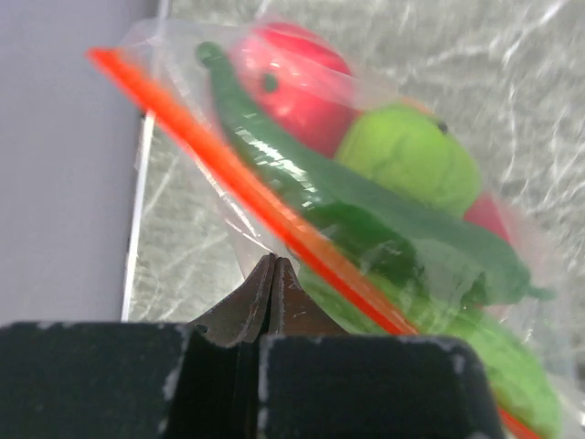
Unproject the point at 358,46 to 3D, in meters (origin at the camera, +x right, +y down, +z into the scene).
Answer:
(0.062, -0.162, 0.329)

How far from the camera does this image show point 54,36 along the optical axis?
28.7cm

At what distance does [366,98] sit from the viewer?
33.5 cm

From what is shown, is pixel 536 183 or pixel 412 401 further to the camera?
pixel 536 183

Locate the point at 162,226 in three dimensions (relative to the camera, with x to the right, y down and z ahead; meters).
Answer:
(-0.139, 0.005, 0.385)

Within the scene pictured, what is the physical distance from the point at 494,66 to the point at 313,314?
1.061 ft

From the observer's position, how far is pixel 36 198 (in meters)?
0.299

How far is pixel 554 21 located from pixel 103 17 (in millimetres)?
399

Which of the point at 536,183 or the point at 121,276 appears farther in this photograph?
the point at 121,276

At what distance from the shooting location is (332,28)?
0.331 metres

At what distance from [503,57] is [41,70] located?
38.5 centimetres

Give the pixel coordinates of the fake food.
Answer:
[366, 206]

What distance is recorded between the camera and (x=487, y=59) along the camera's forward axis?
1.019 ft

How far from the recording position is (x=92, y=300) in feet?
1.279

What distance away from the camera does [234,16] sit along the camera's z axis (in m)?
0.346

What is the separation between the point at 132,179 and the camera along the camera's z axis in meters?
0.400

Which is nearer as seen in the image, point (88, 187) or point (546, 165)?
point (546, 165)

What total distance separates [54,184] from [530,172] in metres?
0.422
